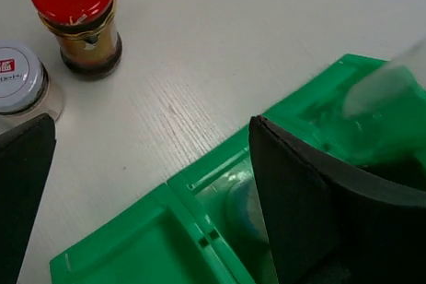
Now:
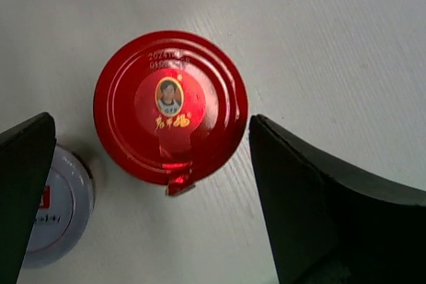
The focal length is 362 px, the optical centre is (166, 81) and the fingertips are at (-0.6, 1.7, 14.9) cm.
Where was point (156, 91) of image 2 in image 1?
out of view
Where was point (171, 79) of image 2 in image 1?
out of view
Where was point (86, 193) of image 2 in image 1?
[38, 64]
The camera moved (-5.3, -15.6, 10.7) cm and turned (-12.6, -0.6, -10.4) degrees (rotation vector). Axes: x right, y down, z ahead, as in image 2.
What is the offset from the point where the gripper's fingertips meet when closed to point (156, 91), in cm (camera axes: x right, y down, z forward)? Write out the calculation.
In image 1: out of view, so can't triangulate
Depth by eye ≈ 14.8 cm
Right of the camera = (x − centre x) × depth / focal length = (156 − 166) × 14.8 / 362 = -0.4 cm
Down from the camera = (y − centre y) × depth / focal length = (91 − 81) × 14.8 / 362 = 0.4 cm
Offset = (right, down, depth) − fingertips = (-0.4, 0.4, 14.8) − (-0.6, 1.7, 14.9) = (0.2, -1.3, -0.1) cm
Between the fingers? maybe
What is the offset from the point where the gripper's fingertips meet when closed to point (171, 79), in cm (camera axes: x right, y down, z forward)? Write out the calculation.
In image 1: out of view, so can't triangulate
Depth by eye ≈ 14.9 cm
Right of the camera = (x − centre x) × depth / focal length = (171 − 166) × 14.9 / 362 = 0.2 cm
Down from the camera = (y − centre y) × depth / focal length = (79 − 81) × 14.9 / 362 = -0.1 cm
Offset = (right, down, depth) − fingertips = (0.2, -0.1, 14.9) − (-0.6, 1.7, 14.9) = (0.8, -1.8, 0.0) cm
Between the fingers? maybe
